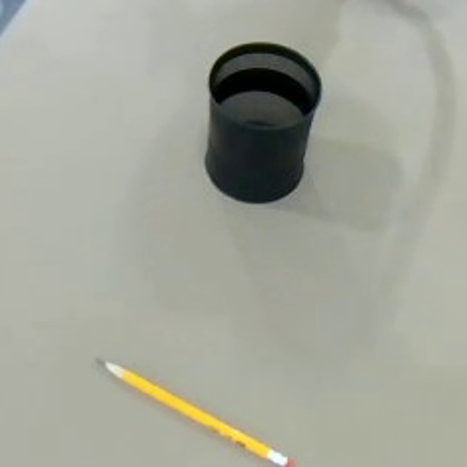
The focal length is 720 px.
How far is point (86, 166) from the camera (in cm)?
58.9
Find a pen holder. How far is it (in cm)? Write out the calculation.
Position in the image: (264, 88)
Edges: (211, 121), (311, 124)
Size in the image = sqrt((311 - 211)^2 + (124 - 121)^2) = 100 px
Actual size ≈ 7.2 cm
Distance from the camera = focal length * actual size / size in the image = 720 * 7.2 / 100 = 51.8 cm
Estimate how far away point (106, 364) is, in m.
0.526
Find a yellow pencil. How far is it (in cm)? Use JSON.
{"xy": [122, 374], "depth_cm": 52.1}
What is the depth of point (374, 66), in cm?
62.9
